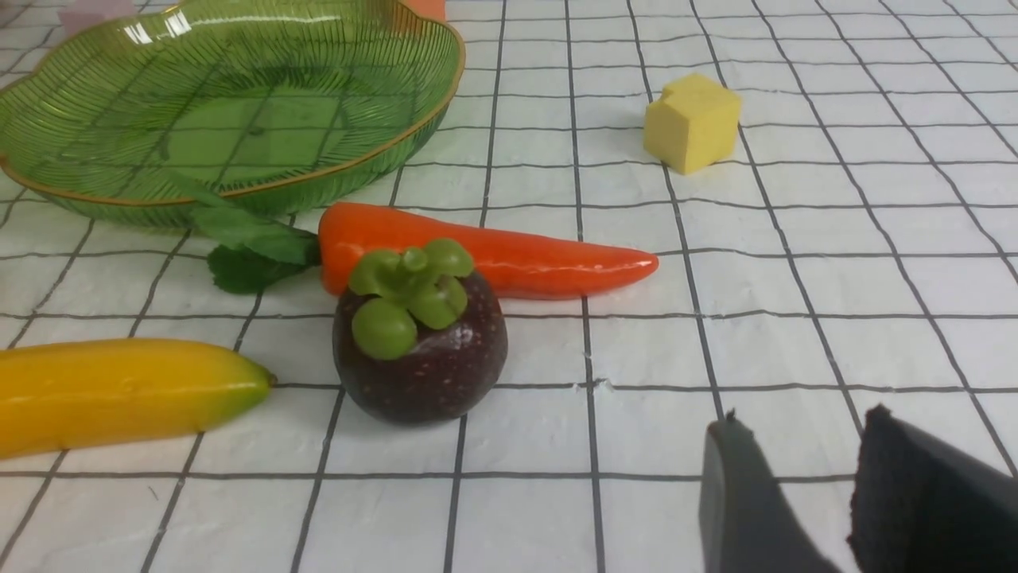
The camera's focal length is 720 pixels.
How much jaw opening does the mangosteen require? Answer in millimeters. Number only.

62

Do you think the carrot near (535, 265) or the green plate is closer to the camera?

carrot

